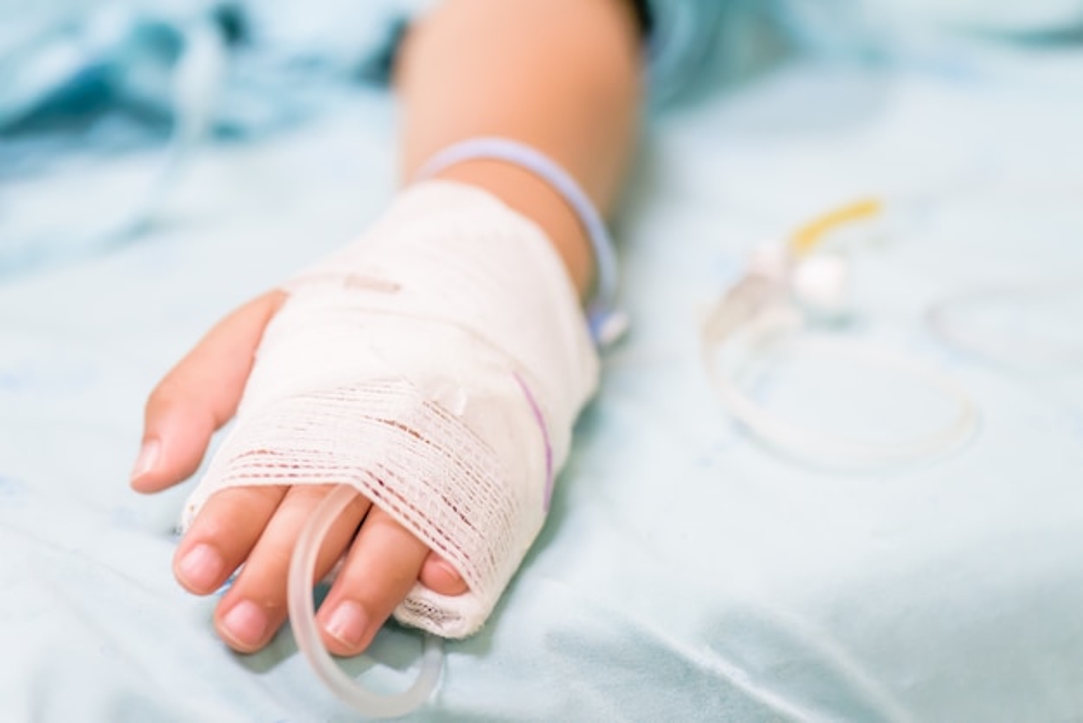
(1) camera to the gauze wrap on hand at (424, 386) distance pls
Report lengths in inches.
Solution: 12.7
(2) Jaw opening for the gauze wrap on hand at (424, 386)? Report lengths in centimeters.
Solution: 6.3
